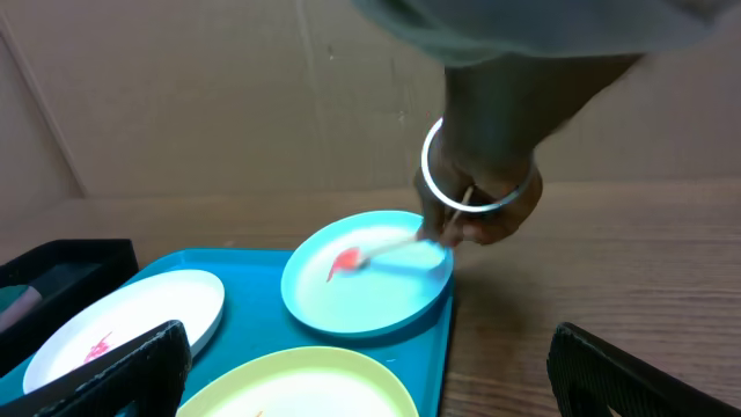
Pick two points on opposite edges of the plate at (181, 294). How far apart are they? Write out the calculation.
True size ≈ 18.7 cm
Edge pixels: (42, 345), (223, 305)
Size in pixels = √((223 - 42)² + (345 - 305)²) = 185 px
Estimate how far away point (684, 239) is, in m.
0.395
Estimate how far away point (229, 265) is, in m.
0.504
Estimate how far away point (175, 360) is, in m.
0.089
